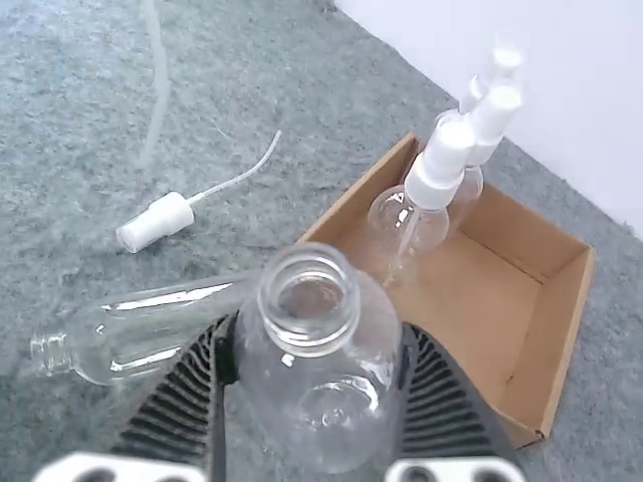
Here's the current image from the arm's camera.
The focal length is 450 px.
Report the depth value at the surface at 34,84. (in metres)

0.335m

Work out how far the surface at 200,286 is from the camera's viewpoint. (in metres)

0.267m

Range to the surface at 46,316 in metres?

0.239m

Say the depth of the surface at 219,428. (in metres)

0.093m

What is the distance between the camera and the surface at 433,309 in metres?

0.310m

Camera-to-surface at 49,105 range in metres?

0.326m

